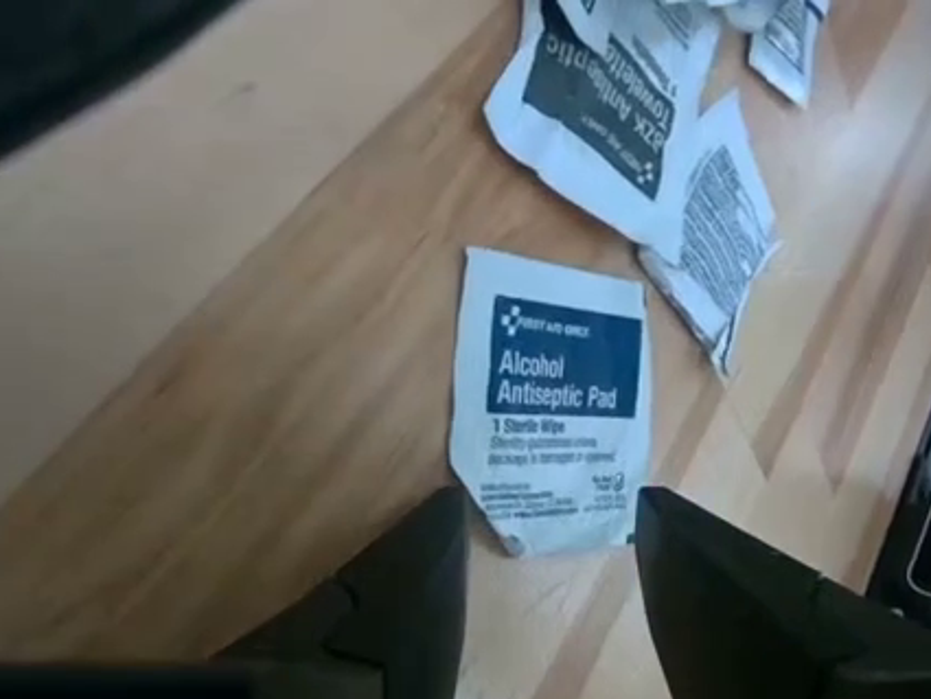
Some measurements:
To get the tool pointing straight at the blue-marked packet near (553, 364), which way do I go and by how much (mm)?
Answer: 1 mm left, 26 mm up.
